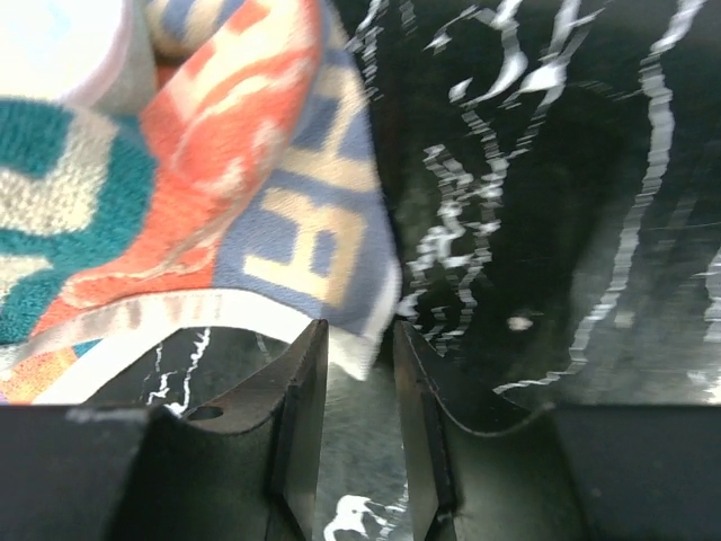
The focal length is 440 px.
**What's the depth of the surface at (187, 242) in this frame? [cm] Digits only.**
10.7

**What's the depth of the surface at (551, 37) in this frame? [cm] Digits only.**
12.6

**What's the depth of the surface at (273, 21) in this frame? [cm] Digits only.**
9.9

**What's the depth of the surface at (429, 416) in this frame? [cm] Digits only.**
7.6

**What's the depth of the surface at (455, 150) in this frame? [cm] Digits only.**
13.9

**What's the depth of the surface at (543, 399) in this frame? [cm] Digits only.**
14.1

